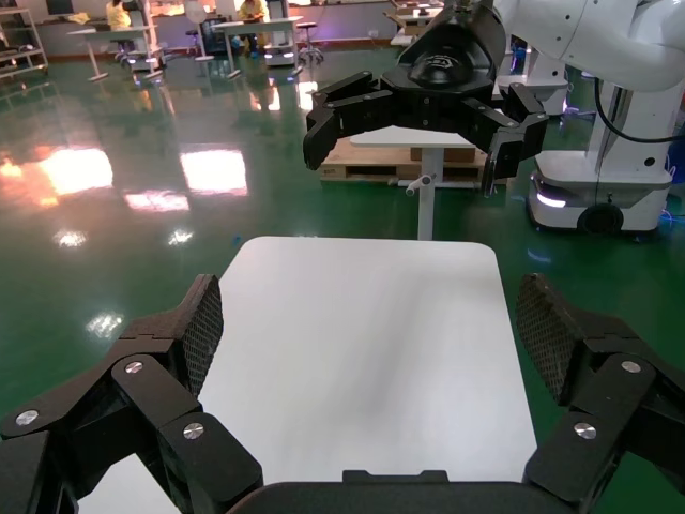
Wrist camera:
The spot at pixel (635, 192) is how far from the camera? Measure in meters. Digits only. 2.272
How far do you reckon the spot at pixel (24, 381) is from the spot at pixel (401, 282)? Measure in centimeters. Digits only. 166.6
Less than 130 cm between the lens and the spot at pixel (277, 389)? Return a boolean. true
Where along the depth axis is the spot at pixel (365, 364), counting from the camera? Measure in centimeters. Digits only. 75.7
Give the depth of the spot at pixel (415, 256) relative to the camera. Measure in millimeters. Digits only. 1025
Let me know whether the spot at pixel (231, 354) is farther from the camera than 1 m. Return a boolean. false
